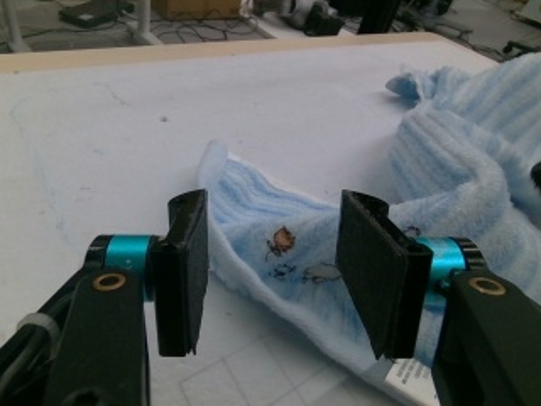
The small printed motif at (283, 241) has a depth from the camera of 17.5 centimeters.
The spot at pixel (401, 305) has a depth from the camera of 7.5 centimeters.
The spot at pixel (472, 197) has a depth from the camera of 18.7 centimeters.
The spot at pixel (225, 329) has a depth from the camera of 16.0 centimeters.
